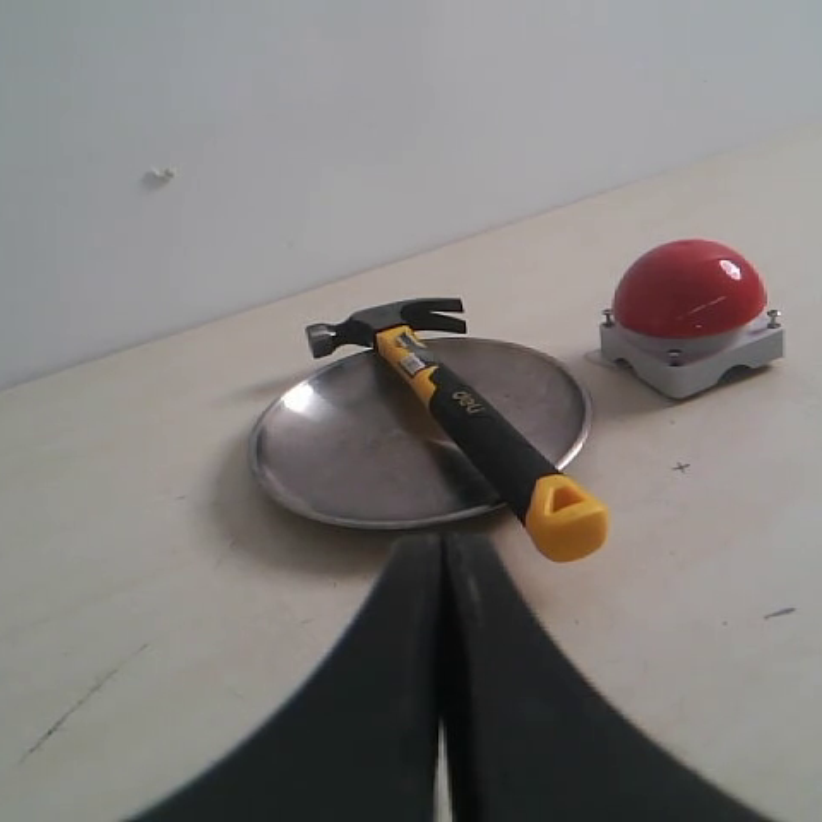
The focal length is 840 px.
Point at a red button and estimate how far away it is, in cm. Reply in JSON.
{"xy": [689, 290], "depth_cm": 50.6}
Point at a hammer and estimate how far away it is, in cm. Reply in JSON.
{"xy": [564, 518], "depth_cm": 35.9}
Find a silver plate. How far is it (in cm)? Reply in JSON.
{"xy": [346, 449], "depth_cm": 51.1}
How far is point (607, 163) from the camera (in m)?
0.851
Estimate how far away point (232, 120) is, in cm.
66.0
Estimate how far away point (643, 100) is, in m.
0.840
